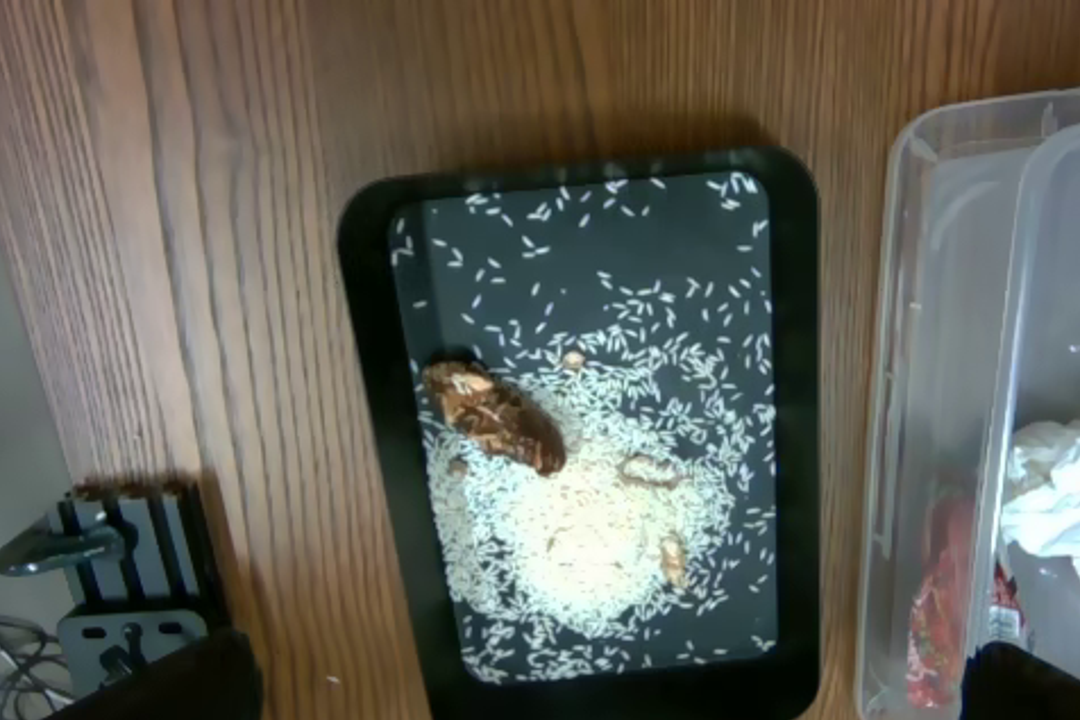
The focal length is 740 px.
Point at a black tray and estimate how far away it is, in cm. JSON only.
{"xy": [661, 702], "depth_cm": 39.0}
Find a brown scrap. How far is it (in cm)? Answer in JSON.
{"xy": [493, 416], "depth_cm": 32.6}
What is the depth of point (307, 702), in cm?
38.9
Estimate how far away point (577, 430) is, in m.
0.34
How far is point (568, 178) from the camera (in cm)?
30.9
